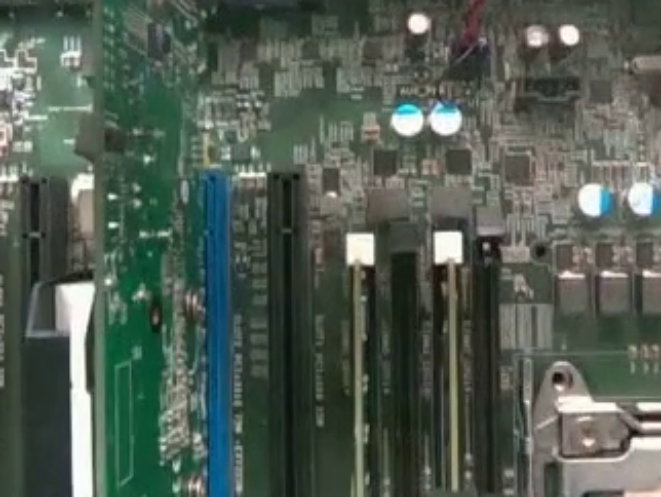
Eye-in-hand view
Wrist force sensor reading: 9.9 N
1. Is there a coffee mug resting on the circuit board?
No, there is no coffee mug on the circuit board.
2. The spot at column 436, row 282 to the motherboard at pixel column 655, row 122, how far?
70mm
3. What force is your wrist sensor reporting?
9.9 N
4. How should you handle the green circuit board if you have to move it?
Hold it gently by its edges and avoid touching the components or contacts.
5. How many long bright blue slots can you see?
Just one
6. What depth would a depth sensor at the camera report for the spot at column 653, row 292?
194mm
